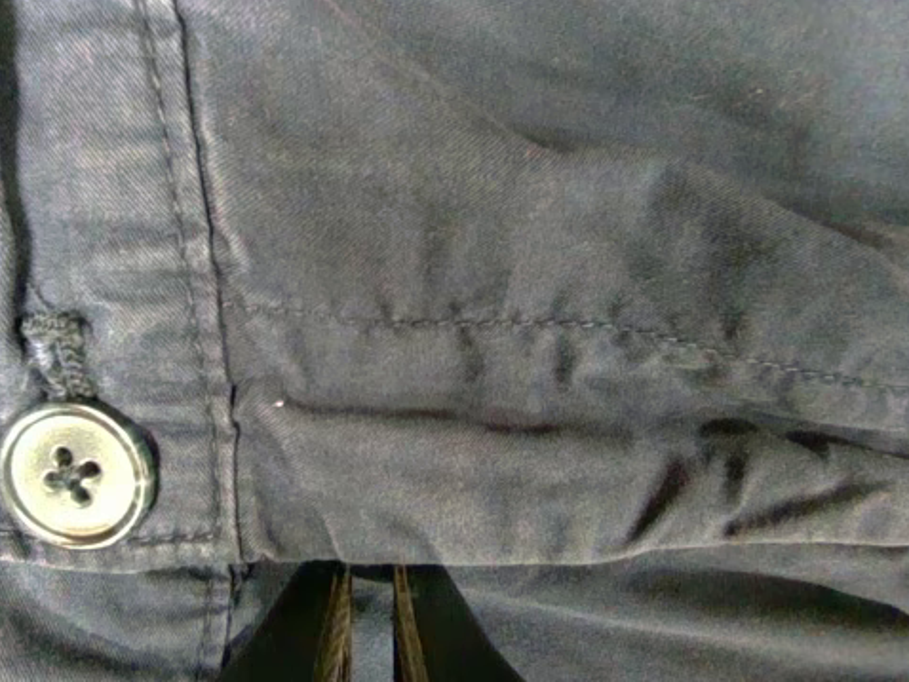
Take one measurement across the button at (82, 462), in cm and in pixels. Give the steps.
Real span: about 1.6 cm
Opposite edges: (36, 532), (112, 418)
Span in the image = sqrt((112 - 36)^2 + (532 - 418)^2) = 137 px
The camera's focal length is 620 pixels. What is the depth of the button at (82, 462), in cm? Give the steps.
Depth = focal length * real span / span in the image = 620 * 1.6 / 137 = 7.2 cm
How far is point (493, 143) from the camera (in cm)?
7.1
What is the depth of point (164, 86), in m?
0.062
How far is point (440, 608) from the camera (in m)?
0.068
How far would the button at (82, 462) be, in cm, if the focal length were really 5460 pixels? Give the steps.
Depth = focal length * real span / span in the image = 5460 * 1.6 / 137 = 63.8 cm
